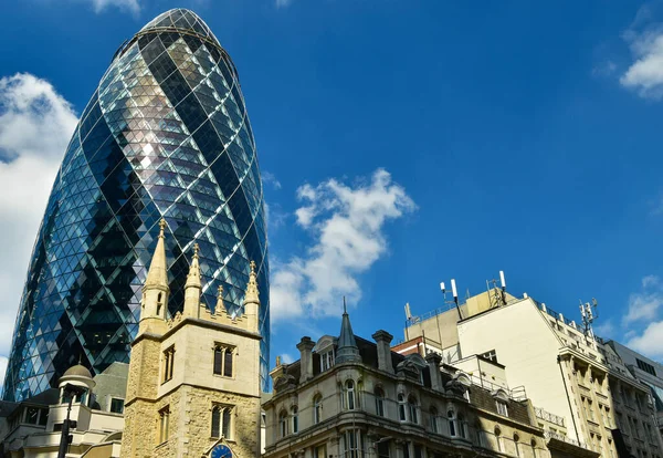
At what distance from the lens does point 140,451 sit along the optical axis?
122 feet

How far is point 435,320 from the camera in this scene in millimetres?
61656

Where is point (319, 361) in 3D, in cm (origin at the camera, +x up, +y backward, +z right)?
(-680, -3906, -60)

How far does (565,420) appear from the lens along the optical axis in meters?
49.8

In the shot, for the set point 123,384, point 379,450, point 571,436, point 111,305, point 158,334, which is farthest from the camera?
point 111,305

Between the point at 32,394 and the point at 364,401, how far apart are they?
180 ft

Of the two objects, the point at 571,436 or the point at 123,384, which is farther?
the point at 123,384

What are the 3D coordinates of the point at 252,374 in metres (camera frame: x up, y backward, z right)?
(-7.65, -39.94, -4.16)

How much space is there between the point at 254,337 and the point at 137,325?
41332 millimetres

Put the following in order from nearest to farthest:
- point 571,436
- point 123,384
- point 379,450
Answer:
point 379,450 < point 571,436 < point 123,384

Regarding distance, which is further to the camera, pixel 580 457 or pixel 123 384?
pixel 123 384

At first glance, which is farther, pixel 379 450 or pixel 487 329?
pixel 487 329

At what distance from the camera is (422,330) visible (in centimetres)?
6112

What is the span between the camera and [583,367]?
52.9 metres

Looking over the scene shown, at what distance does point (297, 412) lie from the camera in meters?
38.0

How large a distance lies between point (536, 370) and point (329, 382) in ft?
71.7

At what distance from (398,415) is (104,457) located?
16.6m

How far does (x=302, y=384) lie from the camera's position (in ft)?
125

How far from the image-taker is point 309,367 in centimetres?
3859

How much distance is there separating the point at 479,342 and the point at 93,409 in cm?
2841

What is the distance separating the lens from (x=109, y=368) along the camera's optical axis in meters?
66.8

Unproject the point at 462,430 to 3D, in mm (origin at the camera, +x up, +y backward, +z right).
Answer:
(-10687, -40219, 6939)

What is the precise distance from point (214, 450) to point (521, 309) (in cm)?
2703
